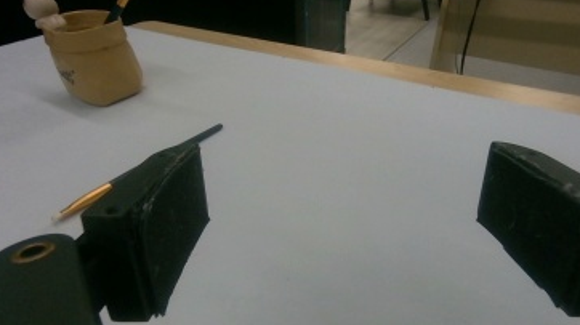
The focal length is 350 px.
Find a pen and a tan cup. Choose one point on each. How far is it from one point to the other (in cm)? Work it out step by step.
Pen: pixel (68, 210), depth ≈ 23.5 cm
Tan cup: pixel (90, 50), depth ≈ 33.1 cm
Gap across the image ≈ 15.0 cm
Depth gap = 33.1 − 23.5 = 9.6 cm
Distance = √(gap across the image² + depth gap²) = √(15.0² + 9.6²) = 17.8 cm
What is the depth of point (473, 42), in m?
1.43
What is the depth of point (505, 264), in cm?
20.1
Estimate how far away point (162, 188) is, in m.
0.08
